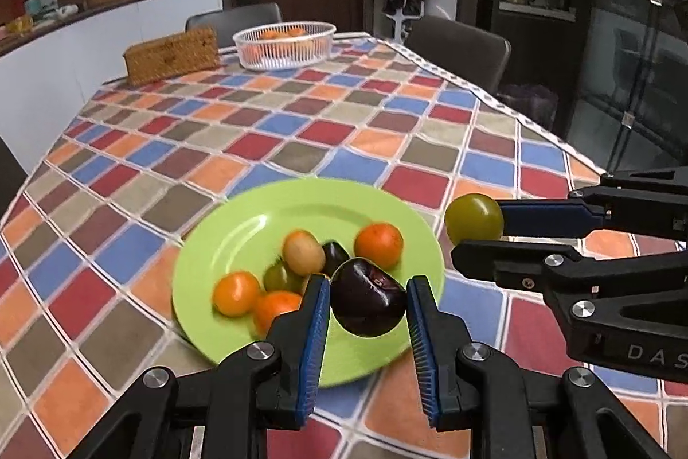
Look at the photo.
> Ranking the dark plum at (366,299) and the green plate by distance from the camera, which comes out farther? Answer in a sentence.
That would be the green plate.
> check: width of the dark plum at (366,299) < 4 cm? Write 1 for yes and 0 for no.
1
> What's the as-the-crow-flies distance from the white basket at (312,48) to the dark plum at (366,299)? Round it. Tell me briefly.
Best guess: 79 cm.
